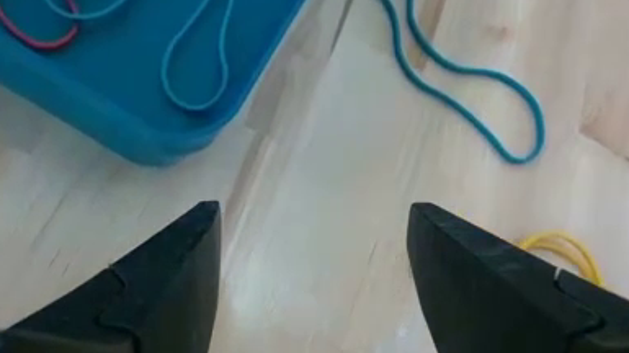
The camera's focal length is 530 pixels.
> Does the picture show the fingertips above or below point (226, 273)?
above
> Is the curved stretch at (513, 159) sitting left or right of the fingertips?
right
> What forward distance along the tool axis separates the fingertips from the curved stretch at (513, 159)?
approx. 0.134 m
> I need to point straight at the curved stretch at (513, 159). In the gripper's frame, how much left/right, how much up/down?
right: 0.105 m, then down: 0.042 m
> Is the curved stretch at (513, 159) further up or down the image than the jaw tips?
up
